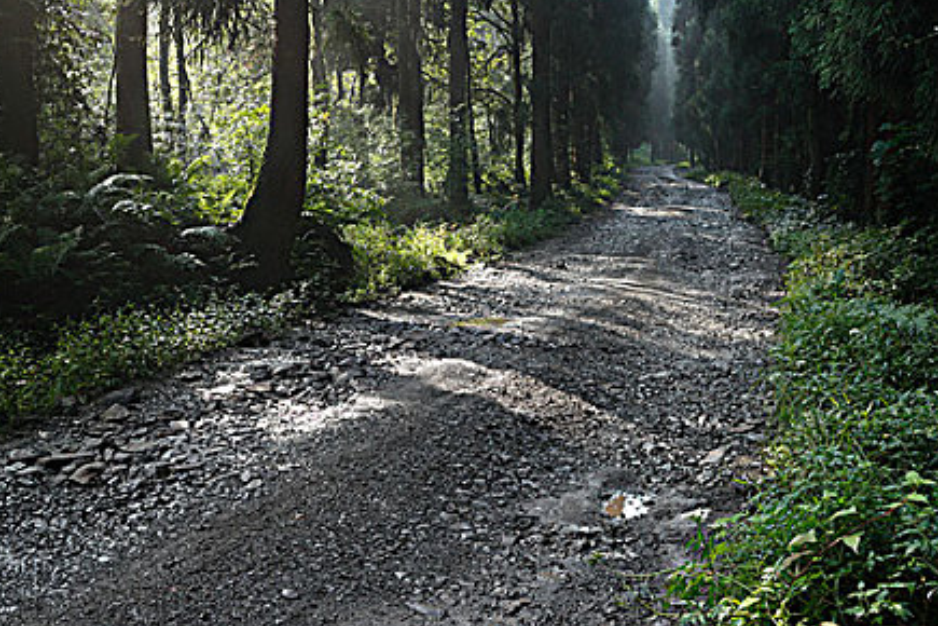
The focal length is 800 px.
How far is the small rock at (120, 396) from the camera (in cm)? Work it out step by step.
Endpoints: (103, 401), (141, 392)
Physical size ≈ 29.7 cm
Apparent size = √((141 − 103)² + (401 − 392)²) = 39 px
Distance = focal length × physical size ÷ apparent size = 800 × 29.7 ÷ 39 = 609.2 cm
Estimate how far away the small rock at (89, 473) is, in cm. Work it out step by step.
Endpoints: (70, 481), (105, 463)
Physical size ≈ 24.1 cm
Apparent size = √((105 − 70)² + (481 − 463)²) = 39 px
Distance = focal length × physical size ÷ apparent size = 800 × 24.1 ÷ 39 = 494.4 cm
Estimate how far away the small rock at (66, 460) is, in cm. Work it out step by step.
Endpoints: (37, 464), (95, 454)
Physical size ≈ 36.7 cm
Apparent size = √((95 − 37)² + (464 − 454)²) = 59 px
Distance = focal length × physical size ÷ apparent size = 800 × 36.7 ÷ 59 = 497.6 cm
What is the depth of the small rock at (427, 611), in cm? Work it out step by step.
Endpoints: (405, 603), (444, 615)
Physical size ≈ 18.3 cm
Apparent size = √((444 − 405)² + (615 − 603)²) = 41 px
Distance = focal length × physical size ÷ apparent size = 800 × 18.3 ÷ 41 = 357.1 cm
